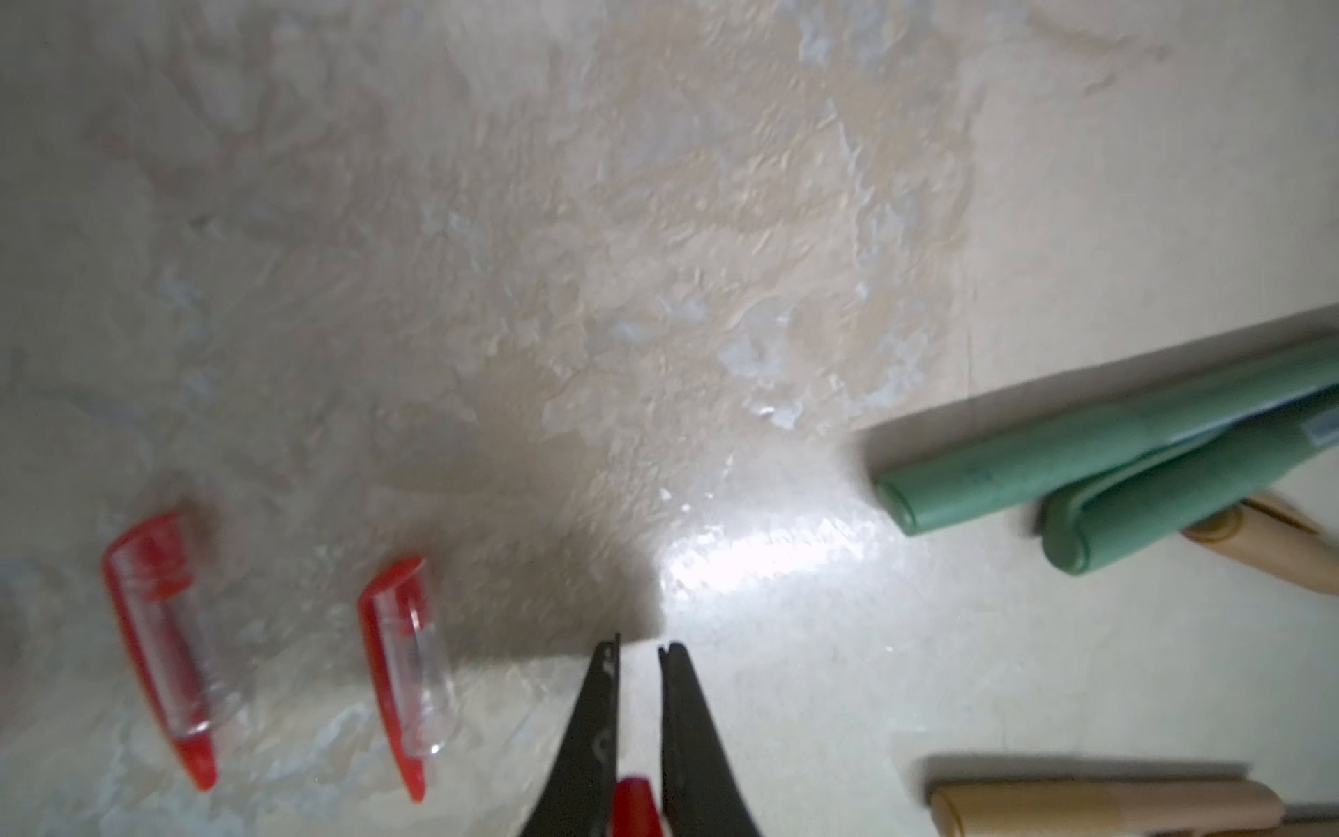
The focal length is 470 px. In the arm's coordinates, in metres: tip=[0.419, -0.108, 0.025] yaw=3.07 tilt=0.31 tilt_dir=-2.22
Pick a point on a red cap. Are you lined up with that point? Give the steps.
Red cap: pixel (636, 803)
Going straight down, the gripper lands at: (632, 645)
Gap right in the image ≈ -0.006 m
Gap up in the image ≈ 0.013 m (measured parallel to the ground, though from here the point appears below the landing spot)
Image right, in the arm's axes = (cos(yaw), sin(yaw)) = (cos(3.07), sin(3.07)) = (-0.997, 0.072)
Image up, in the arm's axes = (-sin(yaw), cos(yaw)) = (-0.072, -0.997)
Move = gap right × image right + gap up × image up = -0.006 × (-0.997, 0.072) + 0.013 × (-0.072, -0.997) = (0.005, -0.013) m
Goal = tip + move = (0.419, -0.108) + (0.005, -0.013) = (0.424, -0.121) m
Distance to move = √(0.005² + (-0.013)²) = 0.014 m
Lined up (within 0.02 m)? 0.014 < 0.02, so yes
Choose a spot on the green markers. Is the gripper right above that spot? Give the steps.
Green markers: pixel (1086, 464)
Going straight down, the gripper lands at: (632, 645)
Gap right in the image ≈ 0.096 m
Gap up in the image ≈ 0.037 m
Image right, in the arm's axes = (cos(yaw), sin(yaw)) = (cos(3.07), sin(3.07)) = (-0.997, 0.072)
Image up, in the arm's axes = (-sin(yaw), cos(yaw)) = (-0.072, -0.997)
Move = gap right × image right + gap up × image up = 0.096 × (-0.997, 0.072) + 0.037 × (-0.072, -0.997) = (-0.098, -0.030) m
Goal = tip + move = (0.419, -0.108) + (-0.098, -0.030) = (0.321, -0.138) m
Distance to move = √((-0.098)² + (-0.030)²) = 0.102 m
Lined up (within 0.02 m)? 0.102 ≥ 0.02, so no
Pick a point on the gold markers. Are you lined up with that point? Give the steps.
Gold markers: pixel (1086, 801)
Going straight down, the gripper lands at: (632, 645)
Gap right in the image ≈ 0.132 m
Gap up in the image ≈ -0.064 m
Image right, in the arm's axes = (cos(yaw), sin(yaw)) = (cos(3.07), sin(3.07)) = (-0.997, 0.072)
Image up, in the arm's axes = (-sin(yaw), cos(yaw)) = (-0.072, -0.997)
Move = gap right × image right + gap up × image up = 0.132 × (-0.997, 0.072) + (-0.064) × (-0.072, -0.997) = (-0.127, 0.073) m
Goal = tip + move = (0.419, -0.108) + (-0.127, 0.073) = (0.292, -0.035) m
Distance to move = √((-0.127)² + 0.073²) = 0.146 m
Lined up (within 0.02 m)? 0.146 ≥ 0.02, so no
